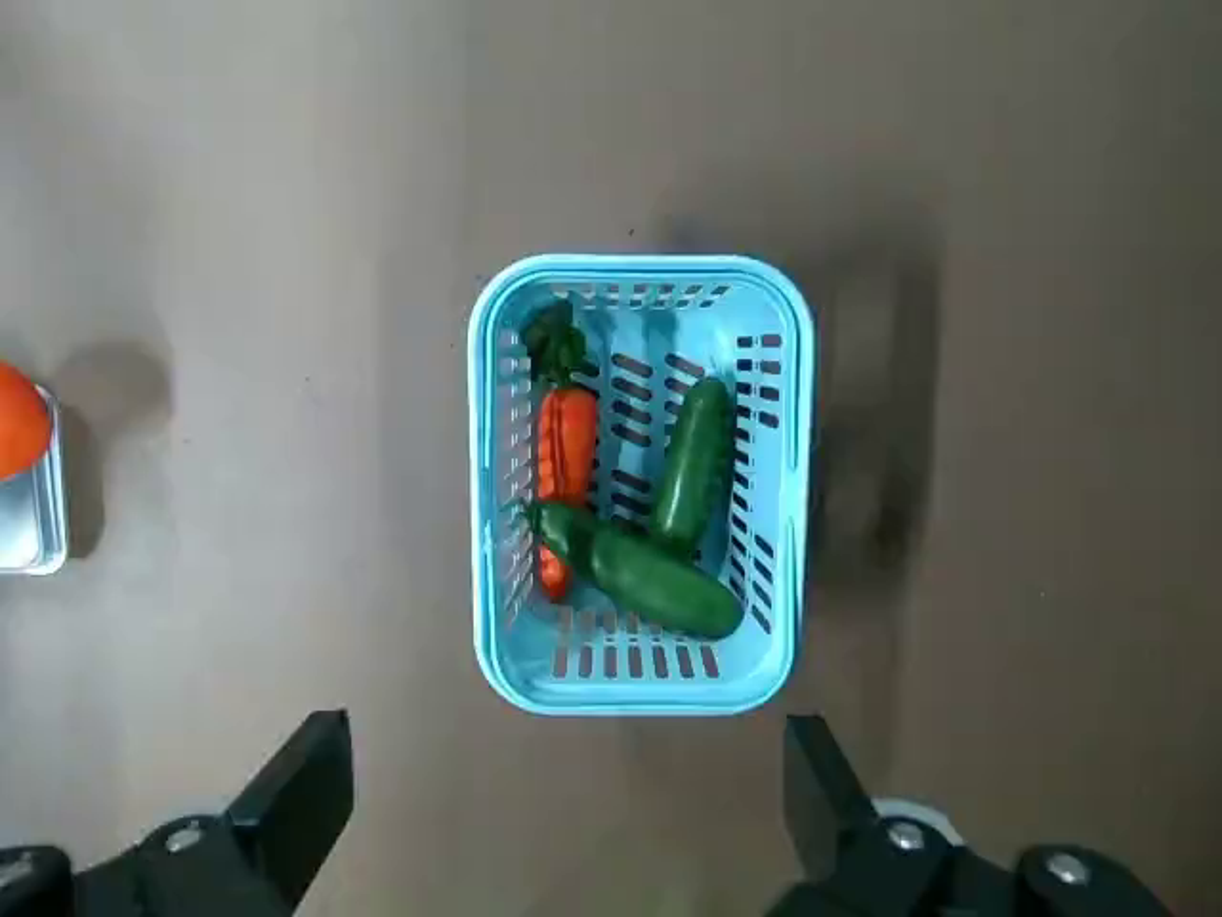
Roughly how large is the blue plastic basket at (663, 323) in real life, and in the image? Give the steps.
Real size ~ 27.1 cm
Edges: (642, 256), (642, 713)
Size in the image = 713 - 256 = 457 px
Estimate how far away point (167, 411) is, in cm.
57.5
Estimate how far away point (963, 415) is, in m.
0.583
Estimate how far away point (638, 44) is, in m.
0.538
